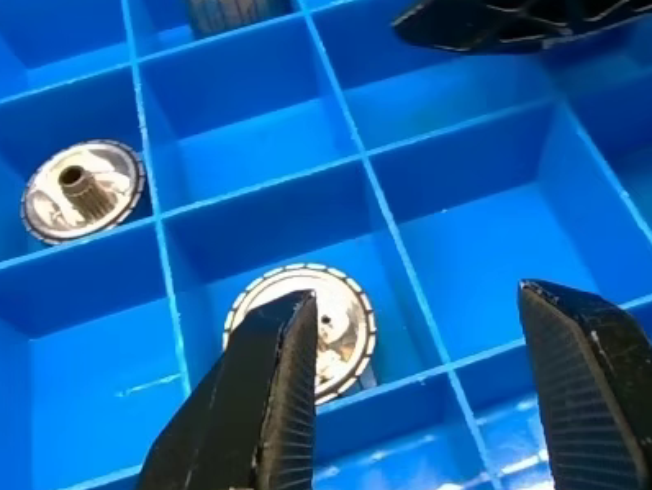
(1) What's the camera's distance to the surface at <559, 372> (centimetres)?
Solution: Roughly 8.8 cm
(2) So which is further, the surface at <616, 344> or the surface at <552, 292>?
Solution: The surface at <552, 292>
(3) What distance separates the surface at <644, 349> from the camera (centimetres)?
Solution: Roughly 7.7 cm
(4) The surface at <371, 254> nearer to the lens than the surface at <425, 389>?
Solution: No
